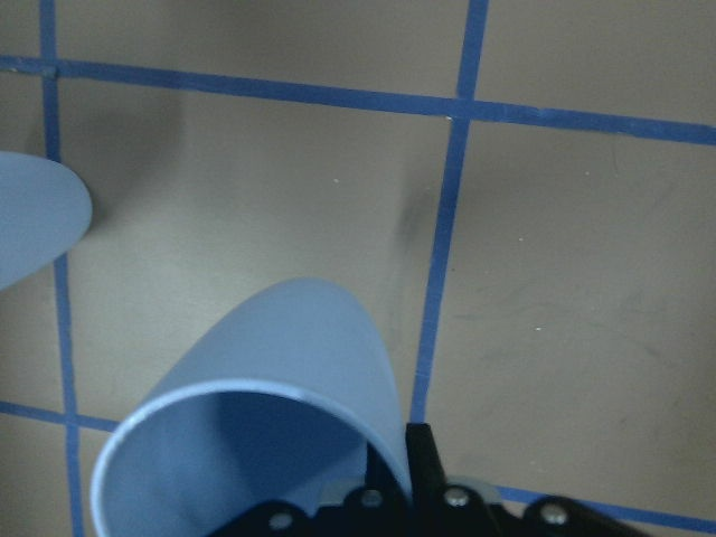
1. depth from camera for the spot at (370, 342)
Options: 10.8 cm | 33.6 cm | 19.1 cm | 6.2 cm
19.1 cm
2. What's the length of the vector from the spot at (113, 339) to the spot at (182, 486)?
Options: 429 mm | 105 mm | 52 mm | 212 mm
212 mm
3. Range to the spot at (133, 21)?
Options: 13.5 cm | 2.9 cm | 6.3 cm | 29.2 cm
29.2 cm
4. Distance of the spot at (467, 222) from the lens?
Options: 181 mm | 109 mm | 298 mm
298 mm
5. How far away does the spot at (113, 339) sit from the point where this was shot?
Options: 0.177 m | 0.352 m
0.352 m
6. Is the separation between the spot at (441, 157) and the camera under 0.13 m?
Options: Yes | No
No
